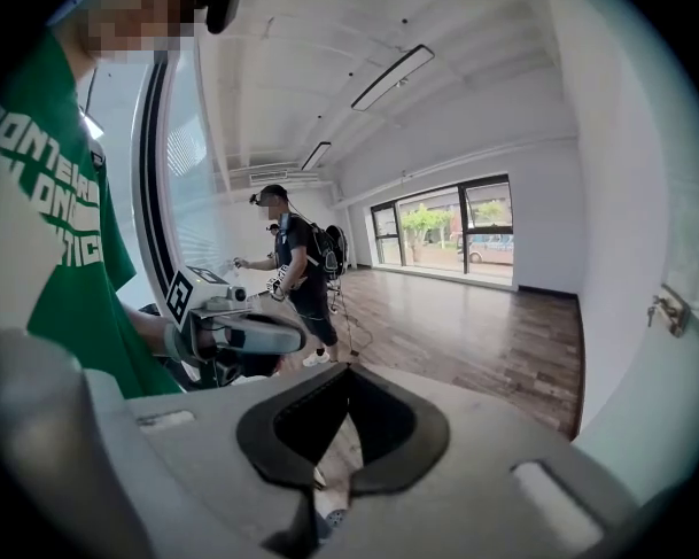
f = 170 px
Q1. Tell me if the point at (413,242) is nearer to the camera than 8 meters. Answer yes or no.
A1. yes

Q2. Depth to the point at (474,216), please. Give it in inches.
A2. 105.0

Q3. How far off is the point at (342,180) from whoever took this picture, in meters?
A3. 4.801

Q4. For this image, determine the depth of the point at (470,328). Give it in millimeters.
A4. 1707

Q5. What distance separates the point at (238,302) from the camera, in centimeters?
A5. 22.5

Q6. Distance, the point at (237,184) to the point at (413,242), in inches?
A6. 182.3

